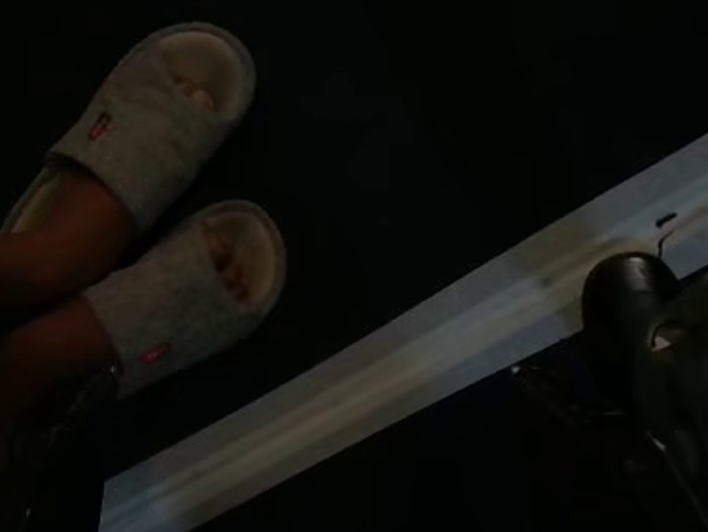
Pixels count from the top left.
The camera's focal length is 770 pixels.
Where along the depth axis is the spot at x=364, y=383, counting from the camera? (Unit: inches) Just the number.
22.9
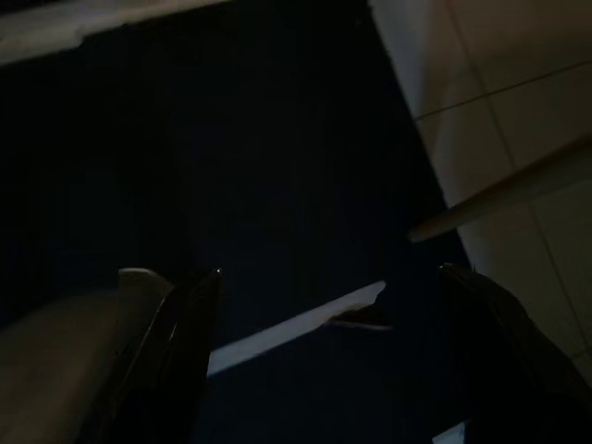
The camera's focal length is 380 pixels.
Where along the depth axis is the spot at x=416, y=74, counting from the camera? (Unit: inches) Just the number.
30.0
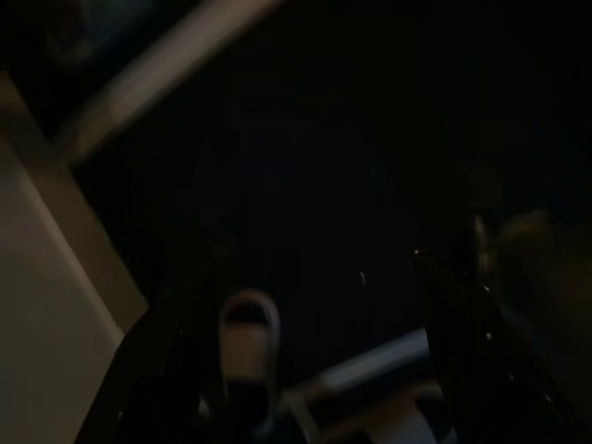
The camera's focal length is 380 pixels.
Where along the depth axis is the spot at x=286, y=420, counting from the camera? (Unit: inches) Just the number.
25.6
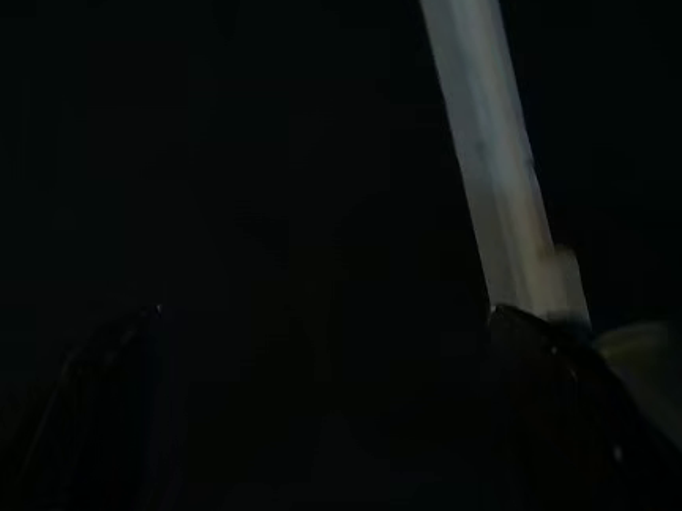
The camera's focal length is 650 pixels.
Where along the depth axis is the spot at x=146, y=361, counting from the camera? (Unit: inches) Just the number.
3.5
